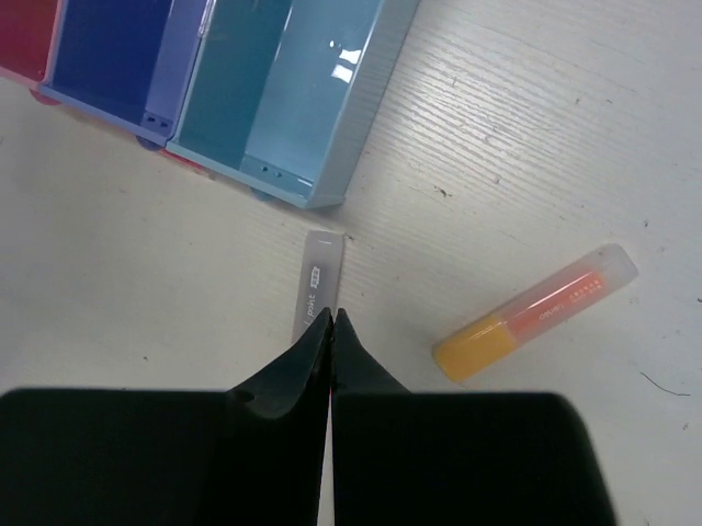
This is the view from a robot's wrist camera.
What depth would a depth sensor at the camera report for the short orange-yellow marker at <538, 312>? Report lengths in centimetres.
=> approximately 23.6 cm
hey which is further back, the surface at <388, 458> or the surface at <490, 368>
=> the surface at <490, 368>
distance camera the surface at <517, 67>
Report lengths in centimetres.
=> approximately 23.0 cm
